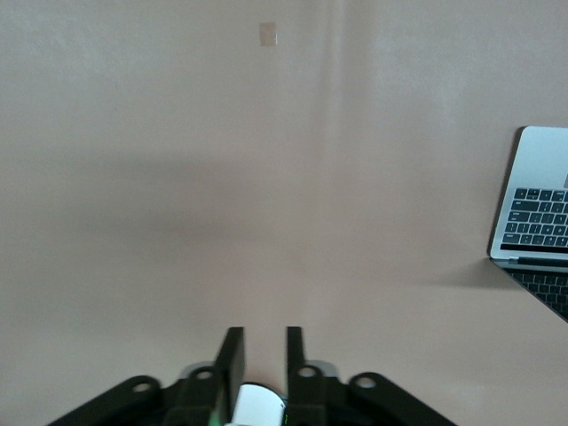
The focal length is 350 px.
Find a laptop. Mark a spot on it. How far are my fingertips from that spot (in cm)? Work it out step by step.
Where the fingertips would meet: pixel (265, 346), depth ≈ 16.4 cm
Laptop: pixel (529, 237), depth ≈ 54.7 cm
Ahead = object depth - fingertip depth = 54.7 - 16.4 = 38.3 cm
Right of the fingertips ≈ 40.0 cm
Down from the fingertips ≈ -2.9 cm
Straight-line distance = √(ahead² + right² + down²) = √(38.3² + 40.0² + (-2.9)²) = 55.5 cm
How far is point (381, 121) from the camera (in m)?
0.500
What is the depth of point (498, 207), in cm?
53.5
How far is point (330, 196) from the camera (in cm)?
53.9
